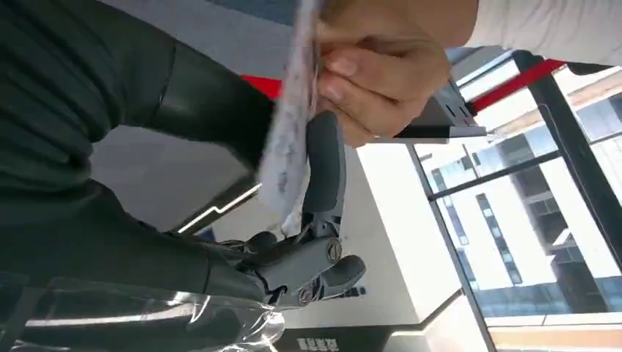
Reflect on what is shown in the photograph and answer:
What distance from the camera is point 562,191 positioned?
9.277 ft

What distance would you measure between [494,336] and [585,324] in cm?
76.6

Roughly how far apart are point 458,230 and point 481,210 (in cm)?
31.1

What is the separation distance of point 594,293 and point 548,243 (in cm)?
51.4

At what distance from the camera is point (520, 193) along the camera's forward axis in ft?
9.955

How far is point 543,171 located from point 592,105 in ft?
2.115

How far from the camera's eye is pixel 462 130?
97.8 centimetres

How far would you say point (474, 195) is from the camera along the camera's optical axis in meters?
3.263

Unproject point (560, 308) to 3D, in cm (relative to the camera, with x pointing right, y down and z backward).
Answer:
(228.6, 119.5, -288.0)

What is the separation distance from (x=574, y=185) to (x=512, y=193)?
0.481 metres

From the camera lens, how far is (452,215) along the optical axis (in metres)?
3.385

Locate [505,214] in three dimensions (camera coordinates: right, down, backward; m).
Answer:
(1.914, 0.359, -3.117)

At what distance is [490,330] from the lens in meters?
3.191

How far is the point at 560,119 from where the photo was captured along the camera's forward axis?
2.767 meters

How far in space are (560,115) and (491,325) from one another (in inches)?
83.50

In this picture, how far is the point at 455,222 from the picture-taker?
3.375m

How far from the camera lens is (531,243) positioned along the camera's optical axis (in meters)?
2.992

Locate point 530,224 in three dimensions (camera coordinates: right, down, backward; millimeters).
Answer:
(2085, 436, -2991)
